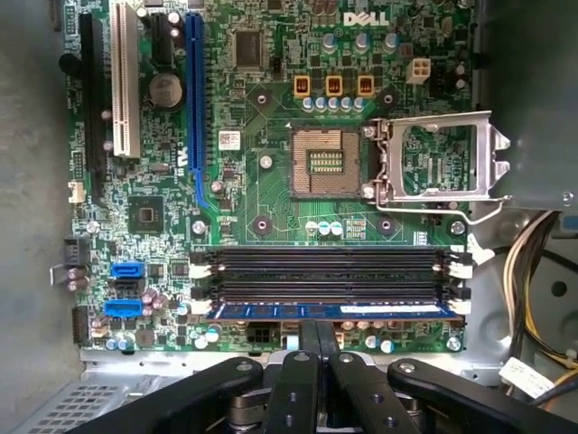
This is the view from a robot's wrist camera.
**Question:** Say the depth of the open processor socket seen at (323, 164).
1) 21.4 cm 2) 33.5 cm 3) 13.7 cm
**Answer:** 1

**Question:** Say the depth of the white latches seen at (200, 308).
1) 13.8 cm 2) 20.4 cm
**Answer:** 2

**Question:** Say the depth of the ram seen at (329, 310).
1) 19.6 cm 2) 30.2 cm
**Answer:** 1

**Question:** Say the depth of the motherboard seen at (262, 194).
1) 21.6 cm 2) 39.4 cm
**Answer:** 1

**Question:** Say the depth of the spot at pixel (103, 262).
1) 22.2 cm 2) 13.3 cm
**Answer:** 1

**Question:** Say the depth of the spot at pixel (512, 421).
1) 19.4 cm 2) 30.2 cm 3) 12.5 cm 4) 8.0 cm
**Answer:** 4

